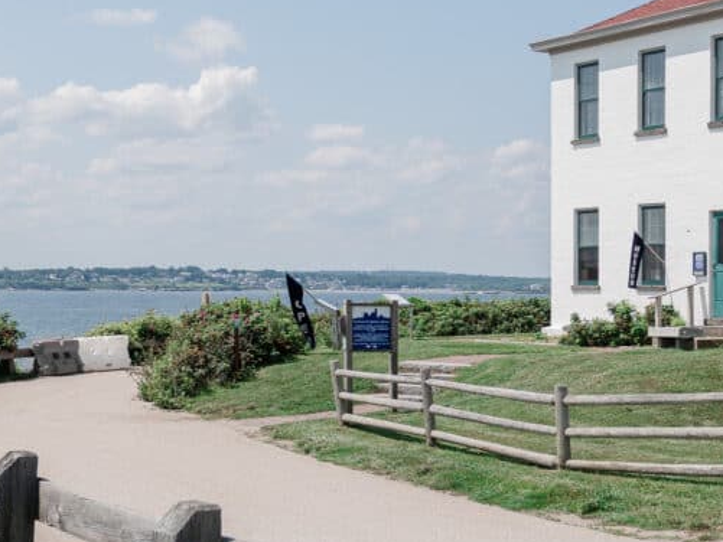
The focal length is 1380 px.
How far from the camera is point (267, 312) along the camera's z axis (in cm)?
3014

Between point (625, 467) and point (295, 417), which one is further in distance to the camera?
point (295, 417)

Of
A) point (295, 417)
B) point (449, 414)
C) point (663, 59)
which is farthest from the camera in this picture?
point (663, 59)

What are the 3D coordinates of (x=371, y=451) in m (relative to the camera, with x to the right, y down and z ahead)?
(0.13, 2.19, 16.69)

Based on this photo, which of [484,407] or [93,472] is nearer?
[93,472]

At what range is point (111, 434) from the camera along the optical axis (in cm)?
2011

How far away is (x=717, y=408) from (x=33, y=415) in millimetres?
11039

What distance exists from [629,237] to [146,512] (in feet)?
72.0

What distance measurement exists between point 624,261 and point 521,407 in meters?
11.9

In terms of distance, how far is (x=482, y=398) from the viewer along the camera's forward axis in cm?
2305

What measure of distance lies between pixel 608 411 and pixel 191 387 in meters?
7.99

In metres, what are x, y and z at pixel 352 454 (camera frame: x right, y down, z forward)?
(-0.10, 2.23, 16.73)

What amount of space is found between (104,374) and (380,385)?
1123 centimetres

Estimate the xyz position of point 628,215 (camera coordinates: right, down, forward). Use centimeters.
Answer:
(647, -135, 3298)

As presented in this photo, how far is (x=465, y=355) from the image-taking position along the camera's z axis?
2934 centimetres

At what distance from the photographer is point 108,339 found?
36654 millimetres

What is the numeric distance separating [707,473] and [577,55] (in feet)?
73.4

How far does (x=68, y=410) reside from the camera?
2418 centimetres

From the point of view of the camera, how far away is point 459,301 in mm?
40962

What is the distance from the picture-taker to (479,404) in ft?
74.0

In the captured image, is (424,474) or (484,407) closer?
(424,474)

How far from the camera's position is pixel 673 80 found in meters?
31.6

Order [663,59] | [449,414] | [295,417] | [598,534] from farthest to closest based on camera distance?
[663,59] > [295,417] > [449,414] > [598,534]
